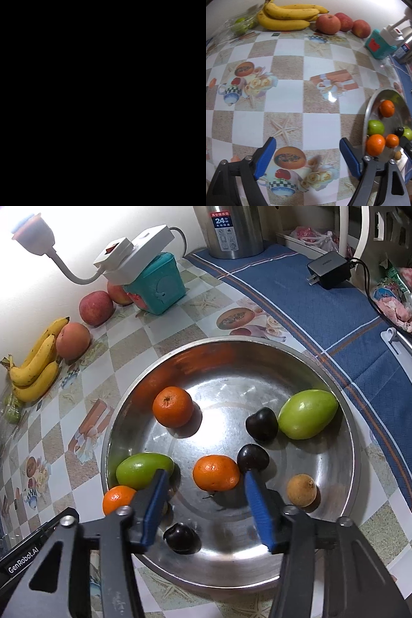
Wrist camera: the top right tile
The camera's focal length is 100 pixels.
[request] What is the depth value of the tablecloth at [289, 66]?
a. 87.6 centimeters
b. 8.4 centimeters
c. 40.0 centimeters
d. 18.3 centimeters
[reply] d. 18.3 centimeters
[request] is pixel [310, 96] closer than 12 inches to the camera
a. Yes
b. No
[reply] a. Yes
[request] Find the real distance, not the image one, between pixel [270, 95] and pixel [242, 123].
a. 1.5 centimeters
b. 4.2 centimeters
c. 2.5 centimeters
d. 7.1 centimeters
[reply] d. 7.1 centimeters
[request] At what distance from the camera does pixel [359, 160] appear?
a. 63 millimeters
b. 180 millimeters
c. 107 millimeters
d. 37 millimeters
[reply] a. 63 millimeters
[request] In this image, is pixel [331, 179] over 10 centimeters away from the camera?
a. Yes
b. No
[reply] a. Yes
